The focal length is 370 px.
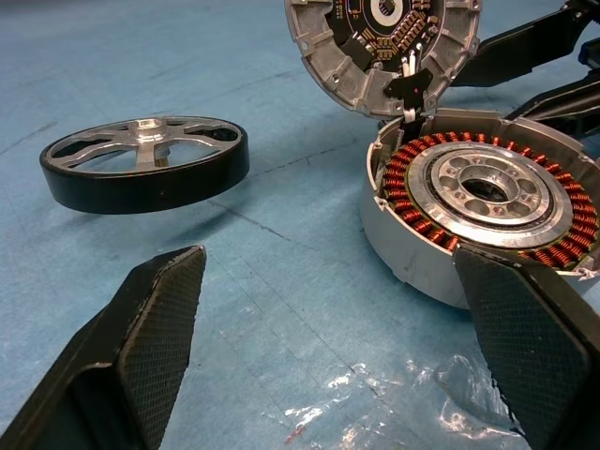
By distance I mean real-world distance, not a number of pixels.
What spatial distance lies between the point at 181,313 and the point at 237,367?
0.159 ft

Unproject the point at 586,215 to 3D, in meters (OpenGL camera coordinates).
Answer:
(0.102, 0.005, -0.133)

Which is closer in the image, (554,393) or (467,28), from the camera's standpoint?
(554,393)

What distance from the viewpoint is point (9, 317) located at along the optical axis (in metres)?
0.139

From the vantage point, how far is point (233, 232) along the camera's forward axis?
0.164 metres

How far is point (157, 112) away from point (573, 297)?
0.233 meters

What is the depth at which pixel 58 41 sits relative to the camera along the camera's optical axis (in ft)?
1.011

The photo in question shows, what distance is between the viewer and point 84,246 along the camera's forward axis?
0.529 feet

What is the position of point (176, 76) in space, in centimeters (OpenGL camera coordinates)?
(-9.1, 11.0, -26.1)

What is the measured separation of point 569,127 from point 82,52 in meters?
0.342

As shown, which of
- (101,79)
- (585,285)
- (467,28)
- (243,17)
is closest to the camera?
(585,285)

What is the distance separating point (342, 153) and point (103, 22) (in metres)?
0.289

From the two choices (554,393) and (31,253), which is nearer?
(554,393)

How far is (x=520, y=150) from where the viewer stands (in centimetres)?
15.9

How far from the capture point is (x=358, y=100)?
15.9 centimetres

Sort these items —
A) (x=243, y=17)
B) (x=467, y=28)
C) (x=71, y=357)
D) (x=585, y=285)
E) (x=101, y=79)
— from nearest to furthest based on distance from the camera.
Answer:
(x=71, y=357)
(x=585, y=285)
(x=467, y=28)
(x=101, y=79)
(x=243, y=17)

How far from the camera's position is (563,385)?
6.2 centimetres

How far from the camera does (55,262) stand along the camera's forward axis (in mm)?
156

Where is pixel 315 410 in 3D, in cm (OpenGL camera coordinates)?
(0.3, -5.7, -11.5)

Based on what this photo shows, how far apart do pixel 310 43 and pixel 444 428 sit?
14.6 cm

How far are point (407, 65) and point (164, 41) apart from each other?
0.231 meters

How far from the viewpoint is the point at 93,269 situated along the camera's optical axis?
0.153 metres

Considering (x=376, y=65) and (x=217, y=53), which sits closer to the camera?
(x=376, y=65)
